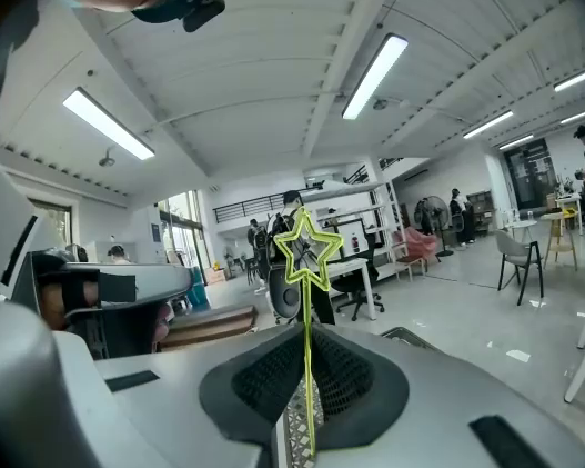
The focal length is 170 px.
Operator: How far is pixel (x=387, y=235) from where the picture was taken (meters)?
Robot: 3.004 m.
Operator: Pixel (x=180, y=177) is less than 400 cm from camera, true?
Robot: Yes.
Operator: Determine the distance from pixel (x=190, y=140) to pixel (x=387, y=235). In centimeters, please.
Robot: 367.4 cm.
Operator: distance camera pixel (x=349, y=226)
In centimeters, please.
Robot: 190.1 cm.
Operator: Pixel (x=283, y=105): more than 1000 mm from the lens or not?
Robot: Yes.
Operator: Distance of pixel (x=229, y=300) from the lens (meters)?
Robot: 3.562 m.
